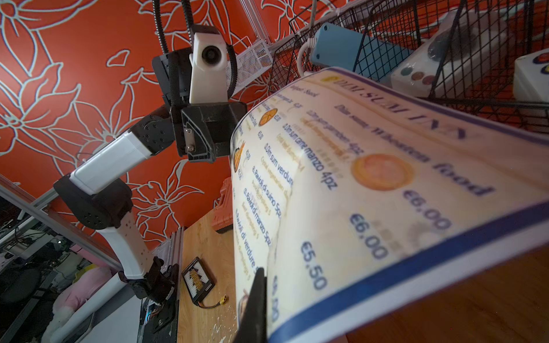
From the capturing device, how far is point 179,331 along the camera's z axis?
0.52 meters

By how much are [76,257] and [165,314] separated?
1014mm

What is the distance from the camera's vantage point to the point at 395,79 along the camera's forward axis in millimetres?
244

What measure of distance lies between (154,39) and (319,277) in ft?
2.81

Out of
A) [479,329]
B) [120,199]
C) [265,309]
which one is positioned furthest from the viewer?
[120,199]

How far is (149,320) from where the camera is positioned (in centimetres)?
58.7

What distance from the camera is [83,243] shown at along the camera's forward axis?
29.49 inches

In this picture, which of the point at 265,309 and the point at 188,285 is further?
the point at 188,285

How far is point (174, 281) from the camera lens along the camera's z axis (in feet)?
2.16

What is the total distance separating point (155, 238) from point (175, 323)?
0.45 meters

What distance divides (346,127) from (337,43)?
24.9 centimetres

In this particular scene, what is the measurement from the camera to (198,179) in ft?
2.87

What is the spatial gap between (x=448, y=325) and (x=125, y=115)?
0.98 metres

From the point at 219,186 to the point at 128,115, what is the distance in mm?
442

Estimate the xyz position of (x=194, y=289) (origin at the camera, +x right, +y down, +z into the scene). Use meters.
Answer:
(-0.240, 0.328, 0.575)

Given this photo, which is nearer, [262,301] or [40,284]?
[262,301]

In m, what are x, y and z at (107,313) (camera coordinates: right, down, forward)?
(-0.625, 0.495, 0.712)

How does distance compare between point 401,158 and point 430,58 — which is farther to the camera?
point 430,58

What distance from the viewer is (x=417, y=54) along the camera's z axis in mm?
232

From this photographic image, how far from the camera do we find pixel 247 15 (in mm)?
721

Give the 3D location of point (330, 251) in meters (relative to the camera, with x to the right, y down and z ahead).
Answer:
(0.019, 0.026, 0.069)

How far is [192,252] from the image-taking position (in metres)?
0.74

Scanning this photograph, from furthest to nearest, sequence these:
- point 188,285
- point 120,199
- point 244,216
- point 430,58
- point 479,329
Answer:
1. point 188,285
2. point 120,199
3. point 479,329
4. point 430,58
5. point 244,216
